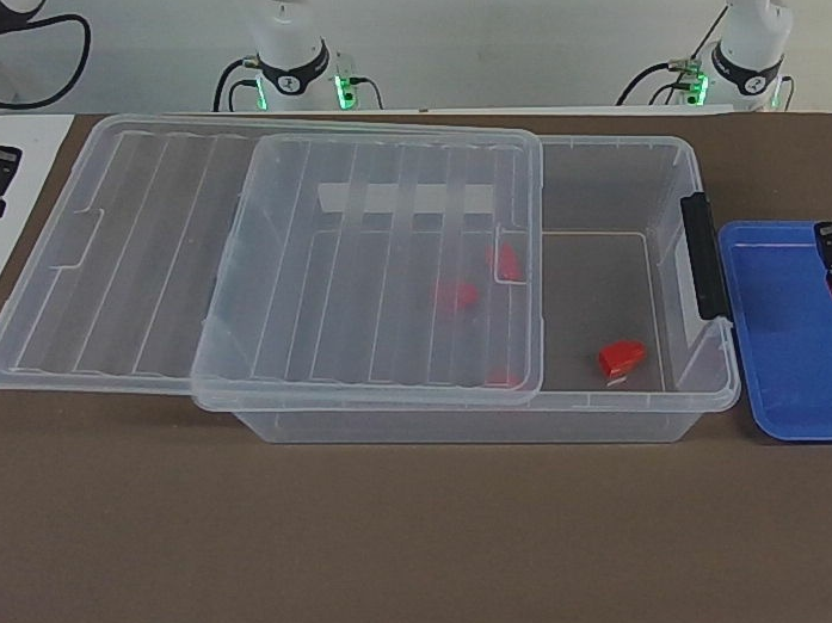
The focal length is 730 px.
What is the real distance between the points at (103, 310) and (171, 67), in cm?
132.8
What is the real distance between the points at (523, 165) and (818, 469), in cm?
52.6
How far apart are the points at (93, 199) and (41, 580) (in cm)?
43.4
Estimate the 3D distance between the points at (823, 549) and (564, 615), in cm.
30.9
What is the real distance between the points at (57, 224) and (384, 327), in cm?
41.7
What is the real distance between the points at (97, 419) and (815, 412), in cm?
91.0
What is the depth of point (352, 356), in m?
0.773
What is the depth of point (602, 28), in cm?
186.4
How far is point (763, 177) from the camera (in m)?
1.170
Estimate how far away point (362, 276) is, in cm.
83.8
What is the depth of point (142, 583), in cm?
80.8
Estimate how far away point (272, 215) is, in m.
0.892
